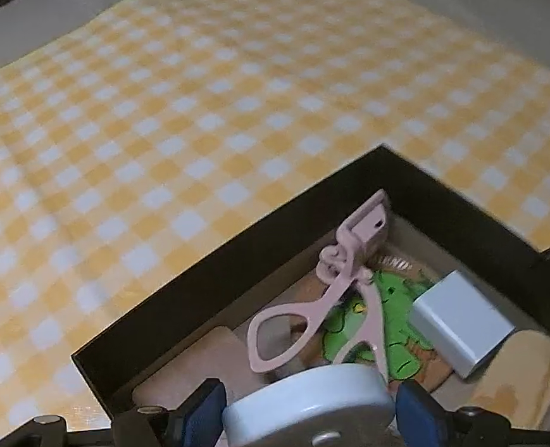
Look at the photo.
**Question:** How far from the camera would you say the point at (450, 80) is?
a: 142 mm b: 433 mm c: 206 mm d: 298 mm
**Answer:** b

**Question:** Camera distance of the point at (543, 210)?
a: 50 mm b: 93 mm c: 318 mm d: 172 mm
**Answer:** c

**Question:** Does the gap between the lens and the point at (453, 69) exceed 300 mm?
a: Yes b: No
**Answer:** a

